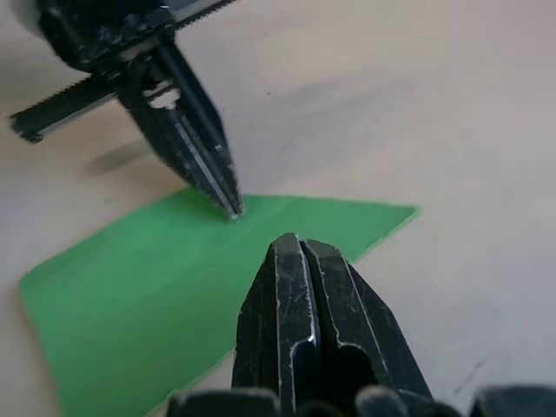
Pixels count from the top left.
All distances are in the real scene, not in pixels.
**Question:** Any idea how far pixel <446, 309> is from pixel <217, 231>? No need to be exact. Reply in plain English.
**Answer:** Around 9 cm.

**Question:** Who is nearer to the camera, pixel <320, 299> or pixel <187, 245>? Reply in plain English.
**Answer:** Pixel <320, 299>.

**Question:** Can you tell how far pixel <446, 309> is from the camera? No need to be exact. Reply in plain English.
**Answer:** About 11 cm from the camera.

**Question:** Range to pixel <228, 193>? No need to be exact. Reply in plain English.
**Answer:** It's 14 cm away.

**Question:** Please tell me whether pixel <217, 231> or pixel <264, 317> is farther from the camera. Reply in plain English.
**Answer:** Pixel <217, 231>, it's more distant.

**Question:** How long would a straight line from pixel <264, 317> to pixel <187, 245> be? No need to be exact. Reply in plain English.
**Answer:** approx 8 cm

